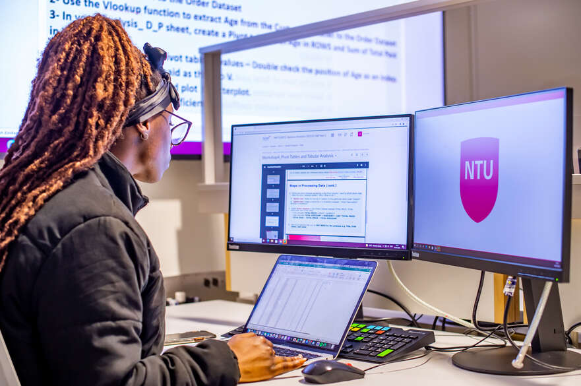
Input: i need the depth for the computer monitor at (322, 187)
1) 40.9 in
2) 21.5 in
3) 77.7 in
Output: 3) 77.7 in
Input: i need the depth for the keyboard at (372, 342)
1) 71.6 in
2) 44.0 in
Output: 1) 71.6 in
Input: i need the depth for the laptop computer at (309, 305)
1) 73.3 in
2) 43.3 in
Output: 1) 73.3 in
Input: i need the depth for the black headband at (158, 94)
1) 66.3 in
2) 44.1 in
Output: 1) 66.3 in
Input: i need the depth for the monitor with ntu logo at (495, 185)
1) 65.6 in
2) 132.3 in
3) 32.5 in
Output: 1) 65.6 in
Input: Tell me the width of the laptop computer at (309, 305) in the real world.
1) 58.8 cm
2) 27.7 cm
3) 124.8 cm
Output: 2) 27.7 cm
